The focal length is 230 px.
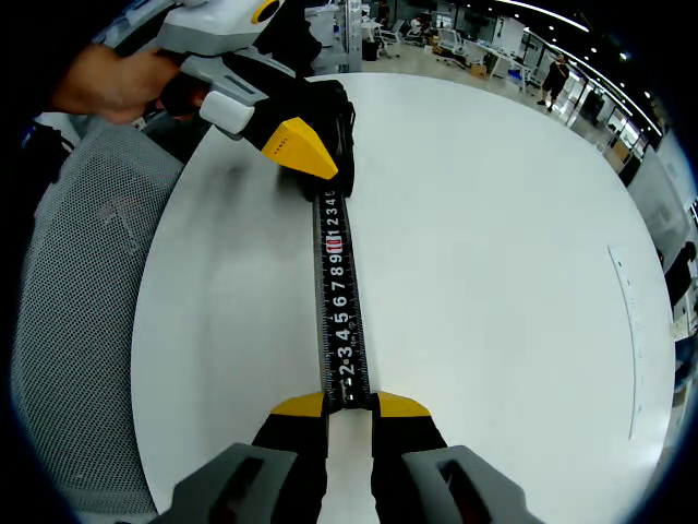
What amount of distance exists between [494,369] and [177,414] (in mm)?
233

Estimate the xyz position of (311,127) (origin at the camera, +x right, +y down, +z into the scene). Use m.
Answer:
(-0.029, -0.108, 0.138)

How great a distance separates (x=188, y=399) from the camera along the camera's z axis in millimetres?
121

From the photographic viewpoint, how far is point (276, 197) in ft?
0.596

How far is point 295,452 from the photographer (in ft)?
0.188

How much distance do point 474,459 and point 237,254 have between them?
7.31 inches

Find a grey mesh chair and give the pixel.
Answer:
(87, 285)

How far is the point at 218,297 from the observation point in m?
0.150

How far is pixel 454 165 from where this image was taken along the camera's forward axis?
19.1 cm

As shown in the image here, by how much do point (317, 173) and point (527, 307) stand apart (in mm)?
183

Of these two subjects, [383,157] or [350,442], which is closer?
[350,442]

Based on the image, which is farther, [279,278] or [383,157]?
[383,157]

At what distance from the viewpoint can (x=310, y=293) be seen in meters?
0.149

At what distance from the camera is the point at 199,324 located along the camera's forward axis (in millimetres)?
142

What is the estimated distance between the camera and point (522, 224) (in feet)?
0.543

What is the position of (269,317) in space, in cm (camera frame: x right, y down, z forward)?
(-5.4, 2.6, 14.3)

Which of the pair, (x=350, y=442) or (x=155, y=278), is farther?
(x=155, y=278)

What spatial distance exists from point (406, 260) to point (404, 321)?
4.2 centimetres
